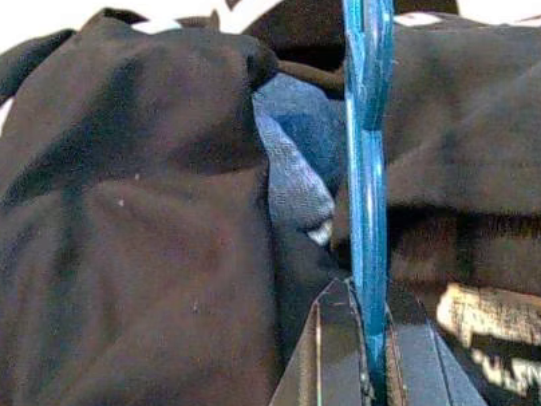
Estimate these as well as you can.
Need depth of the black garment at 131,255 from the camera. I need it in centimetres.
~14.3 centimetres
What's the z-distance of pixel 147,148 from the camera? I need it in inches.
~6.1 inches
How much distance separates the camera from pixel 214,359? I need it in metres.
~0.114 metres
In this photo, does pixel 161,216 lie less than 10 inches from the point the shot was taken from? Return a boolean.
true
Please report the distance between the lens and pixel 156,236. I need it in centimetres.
~14.3 centimetres
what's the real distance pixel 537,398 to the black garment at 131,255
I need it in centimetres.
~10.5 centimetres
